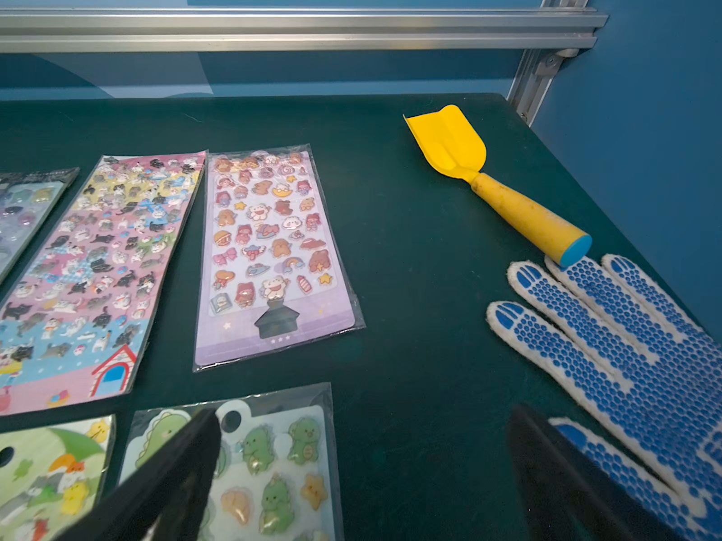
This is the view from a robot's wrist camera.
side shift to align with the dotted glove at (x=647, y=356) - 18.0 cm right
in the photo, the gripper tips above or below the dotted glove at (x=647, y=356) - below
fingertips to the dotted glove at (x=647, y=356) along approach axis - 8.5 cm
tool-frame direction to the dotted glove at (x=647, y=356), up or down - down
